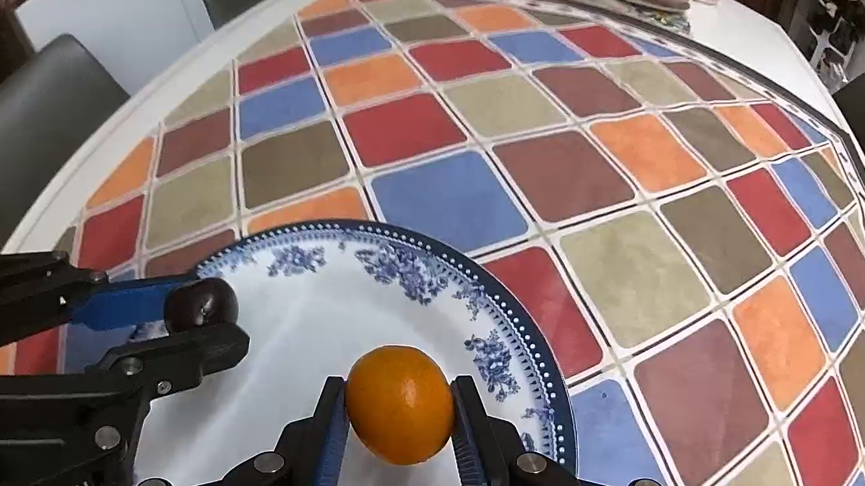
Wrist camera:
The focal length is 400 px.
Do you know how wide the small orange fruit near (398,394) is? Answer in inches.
1.1in.

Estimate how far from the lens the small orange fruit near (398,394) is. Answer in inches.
4.0in.

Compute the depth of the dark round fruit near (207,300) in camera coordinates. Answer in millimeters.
144mm.

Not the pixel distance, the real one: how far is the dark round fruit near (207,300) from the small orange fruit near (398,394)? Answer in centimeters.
8.8cm.

